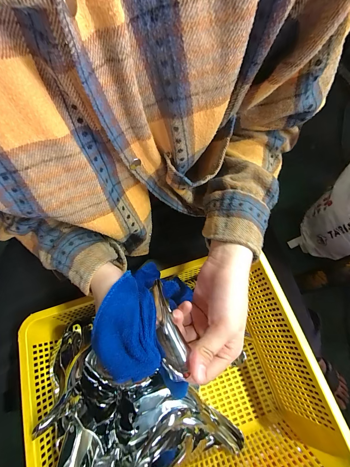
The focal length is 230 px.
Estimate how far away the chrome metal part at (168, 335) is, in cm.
24.8
